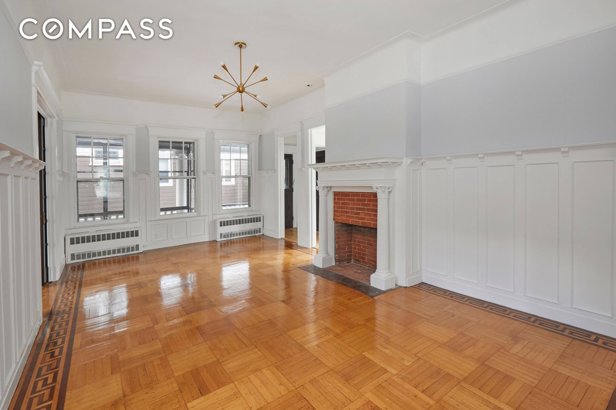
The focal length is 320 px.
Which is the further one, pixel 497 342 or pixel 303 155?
pixel 303 155

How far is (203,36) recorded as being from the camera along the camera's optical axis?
368cm

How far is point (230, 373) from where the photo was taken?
2281 millimetres

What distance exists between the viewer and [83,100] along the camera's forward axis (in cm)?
568

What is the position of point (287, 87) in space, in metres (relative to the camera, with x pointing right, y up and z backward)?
(-0.36, 2.10, -5.64)

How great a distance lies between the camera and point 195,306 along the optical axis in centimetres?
351

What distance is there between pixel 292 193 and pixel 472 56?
20.4 feet

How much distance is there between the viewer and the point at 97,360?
246cm

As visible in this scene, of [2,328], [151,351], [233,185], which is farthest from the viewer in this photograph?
[233,185]

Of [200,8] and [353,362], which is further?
[200,8]

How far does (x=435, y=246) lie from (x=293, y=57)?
3141mm

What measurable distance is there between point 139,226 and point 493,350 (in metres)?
6.05

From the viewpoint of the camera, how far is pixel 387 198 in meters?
3.98

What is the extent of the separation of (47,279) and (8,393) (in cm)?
295

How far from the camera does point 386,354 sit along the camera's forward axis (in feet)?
8.25

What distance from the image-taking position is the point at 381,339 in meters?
2.74

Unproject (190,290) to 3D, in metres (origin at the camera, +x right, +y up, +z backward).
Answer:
(-1.50, -1.09, -4.02)

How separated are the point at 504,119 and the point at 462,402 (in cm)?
270

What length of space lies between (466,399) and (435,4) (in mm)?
3401

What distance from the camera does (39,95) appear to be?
352 centimetres

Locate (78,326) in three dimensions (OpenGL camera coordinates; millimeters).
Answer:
(-2217, -1172, -3051)

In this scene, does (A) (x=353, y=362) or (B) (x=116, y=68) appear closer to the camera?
(A) (x=353, y=362)

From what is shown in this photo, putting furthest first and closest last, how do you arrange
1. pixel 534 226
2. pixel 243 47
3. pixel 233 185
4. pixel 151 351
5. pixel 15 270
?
pixel 233 185 > pixel 243 47 > pixel 534 226 > pixel 151 351 > pixel 15 270
